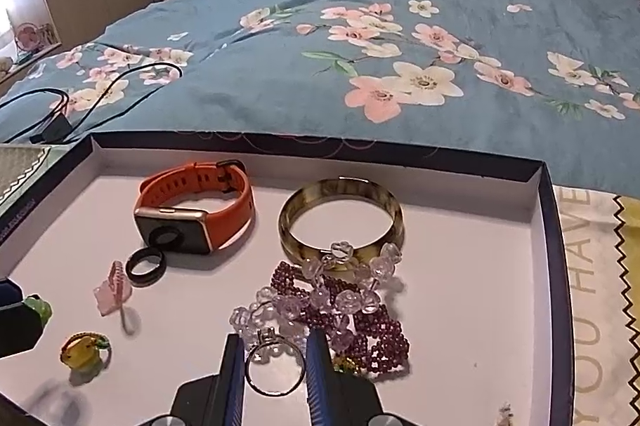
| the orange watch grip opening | 6.2 cm |
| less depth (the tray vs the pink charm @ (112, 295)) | the tray |
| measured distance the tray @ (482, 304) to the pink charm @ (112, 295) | 17.2 cm |
